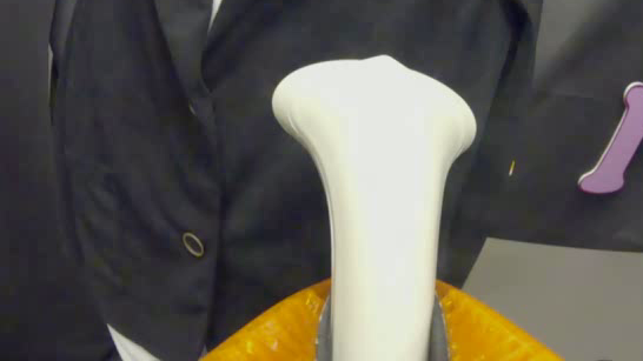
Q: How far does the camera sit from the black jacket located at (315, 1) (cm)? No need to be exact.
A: 23 cm
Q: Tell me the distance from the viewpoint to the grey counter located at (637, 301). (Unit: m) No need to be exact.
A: 0.33 m
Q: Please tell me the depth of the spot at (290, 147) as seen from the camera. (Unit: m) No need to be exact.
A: 0.26 m
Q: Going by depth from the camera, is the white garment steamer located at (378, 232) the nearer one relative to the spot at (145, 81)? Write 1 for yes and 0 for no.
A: 1
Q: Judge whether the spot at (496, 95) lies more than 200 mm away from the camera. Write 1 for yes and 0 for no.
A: 1
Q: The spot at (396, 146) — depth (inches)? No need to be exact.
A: 5 in
